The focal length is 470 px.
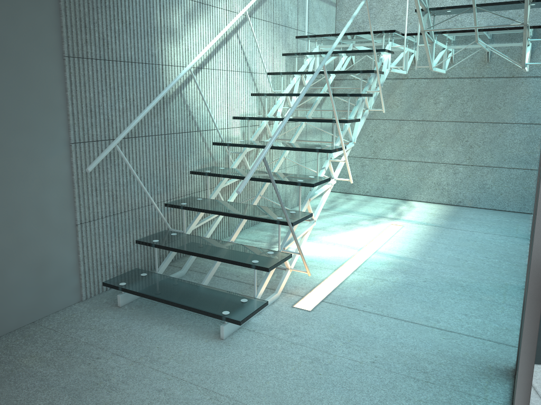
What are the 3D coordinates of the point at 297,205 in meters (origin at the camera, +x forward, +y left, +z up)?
(4.49, -0.26, -0.18)

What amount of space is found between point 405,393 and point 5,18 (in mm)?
2139

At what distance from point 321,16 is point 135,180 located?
279cm

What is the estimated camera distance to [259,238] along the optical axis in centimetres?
348

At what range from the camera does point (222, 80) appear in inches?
128

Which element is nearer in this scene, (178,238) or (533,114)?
(178,238)

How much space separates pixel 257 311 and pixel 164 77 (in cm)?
148

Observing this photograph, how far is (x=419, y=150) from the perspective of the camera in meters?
4.63

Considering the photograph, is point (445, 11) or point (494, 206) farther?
point (494, 206)

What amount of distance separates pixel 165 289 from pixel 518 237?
2.69m

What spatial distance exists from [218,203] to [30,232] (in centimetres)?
98

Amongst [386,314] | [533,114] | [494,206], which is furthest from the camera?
[494,206]

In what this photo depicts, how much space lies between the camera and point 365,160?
4.92m

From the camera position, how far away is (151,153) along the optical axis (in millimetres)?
2715

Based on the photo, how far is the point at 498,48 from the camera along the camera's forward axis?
4.15m

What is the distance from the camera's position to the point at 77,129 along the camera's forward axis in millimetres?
2261

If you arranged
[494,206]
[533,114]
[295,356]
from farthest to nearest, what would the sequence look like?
[494,206] > [533,114] > [295,356]

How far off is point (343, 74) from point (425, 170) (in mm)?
1777

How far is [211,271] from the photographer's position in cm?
244

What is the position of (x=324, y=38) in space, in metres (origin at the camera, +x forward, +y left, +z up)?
(3.89, -0.45, 1.23)

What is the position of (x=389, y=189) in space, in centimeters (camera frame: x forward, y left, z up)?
(485, -123, -3)

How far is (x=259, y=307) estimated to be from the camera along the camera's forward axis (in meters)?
2.08

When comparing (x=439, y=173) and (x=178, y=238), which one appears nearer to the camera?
(x=178, y=238)
